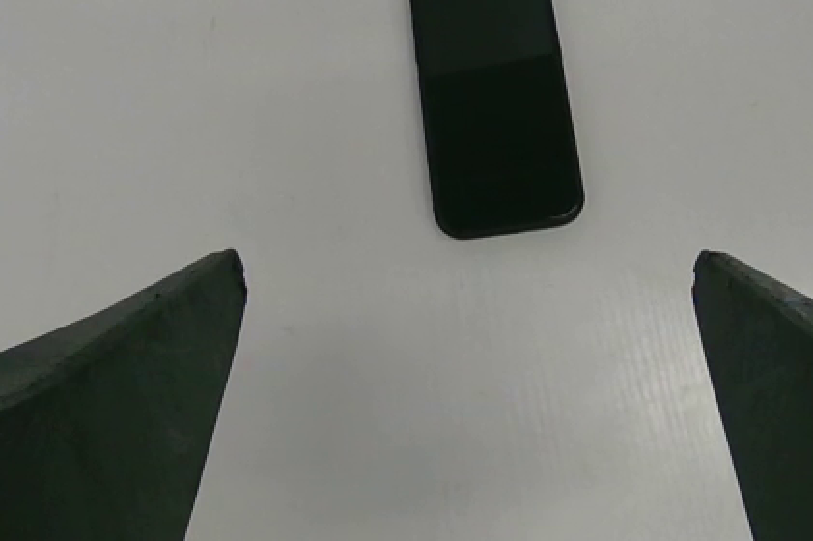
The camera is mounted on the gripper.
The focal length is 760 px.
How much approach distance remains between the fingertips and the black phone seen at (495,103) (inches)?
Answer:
7.8 in
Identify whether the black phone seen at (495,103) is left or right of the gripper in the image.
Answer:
right
